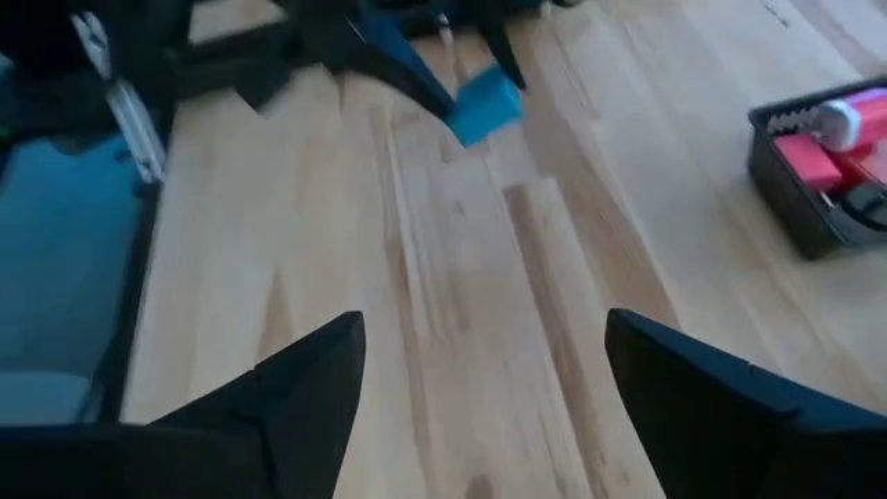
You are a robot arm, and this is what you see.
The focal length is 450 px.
Question: In this view, are the fingertips located to the left of the red charger cube @ <814, 167>?
1: No
2: Yes
Answer: 2

Question: If the red charger cube @ <814, 167> stays put, which way does the blue block @ <488, 101> go to reach it, right or left?
1: right
2: left
Answer: 1

